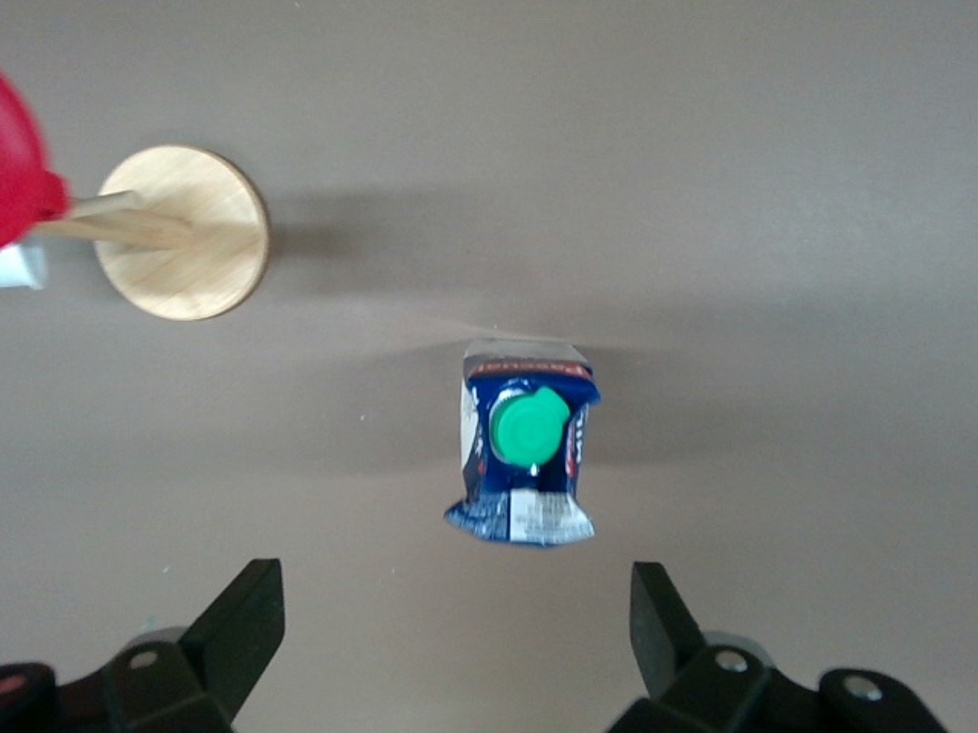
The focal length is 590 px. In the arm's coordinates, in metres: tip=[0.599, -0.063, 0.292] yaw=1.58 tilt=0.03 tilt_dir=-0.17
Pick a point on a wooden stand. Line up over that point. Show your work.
Wooden stand: pixel (184, 232)
Where the gripper would land: (472, 484)
Error right in the image ≈ -0.209 m
Error up in the image ≈ 0.138 m
Image right, in the arm's axes = (cos(yaw), sin(yaw)) = (cos(1.58), sin(1.58)) = (-0.009, 1.000)
Image up, in the arm's axes = (-sin(yaw), cos(yaw)) = (-1.000, -0.009)
Move = error right · image right + error up · image up = -0.209 · (-0.009, 1.000) + 0.138 · (-1.000, -0.009) = (-0.136, -0.210) m
Target = tip + move = (0.599, -0.063) + (-0.136, -0.210) = (0.463, -0.273) m
Distance to move = √((-0.136)² + (-0.210)²) = 0.250 m
Lined up already (within 0.02 m)? 0.250 ≥ 0.02, so no
